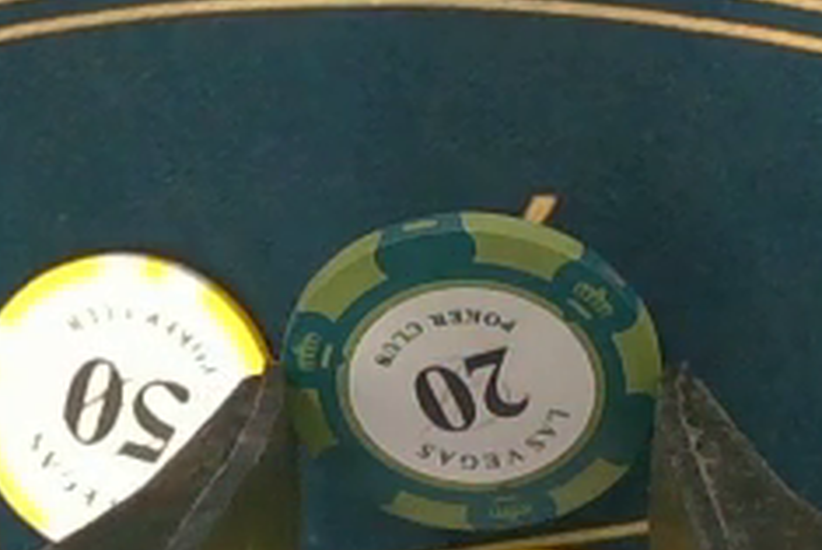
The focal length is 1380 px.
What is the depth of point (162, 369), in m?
0.177
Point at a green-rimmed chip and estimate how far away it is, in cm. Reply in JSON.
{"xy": [473, 362], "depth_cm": 14.4}
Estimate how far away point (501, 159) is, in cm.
17.1
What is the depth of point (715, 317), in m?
0.171
